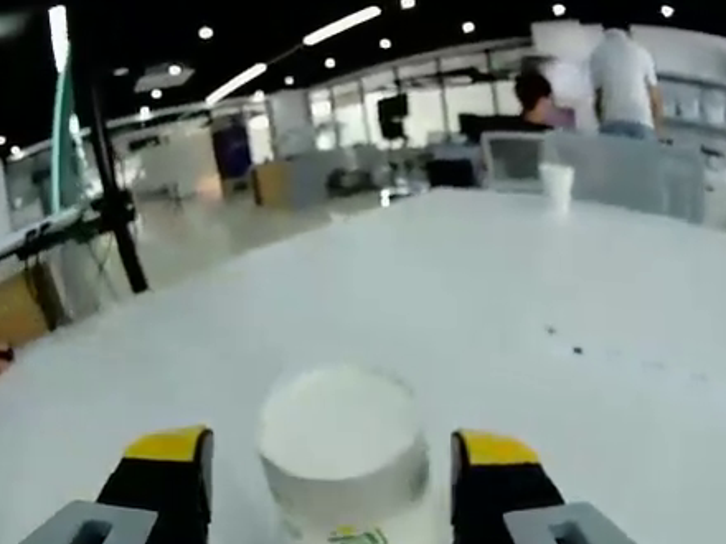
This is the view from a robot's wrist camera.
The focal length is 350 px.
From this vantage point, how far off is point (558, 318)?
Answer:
The depth is 284 millimeters.
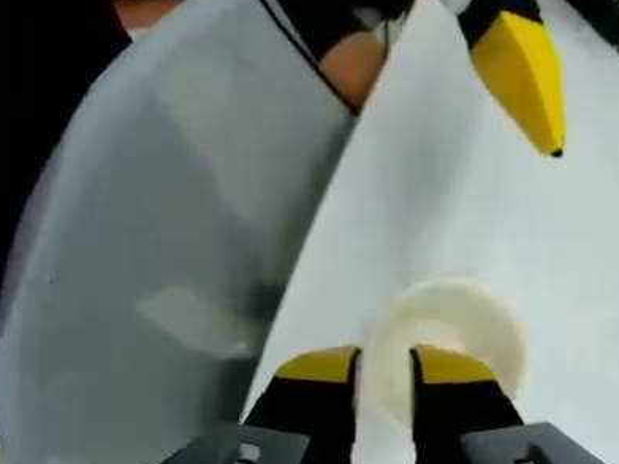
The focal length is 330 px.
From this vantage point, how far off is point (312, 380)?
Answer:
The depth is 93 millimeters.
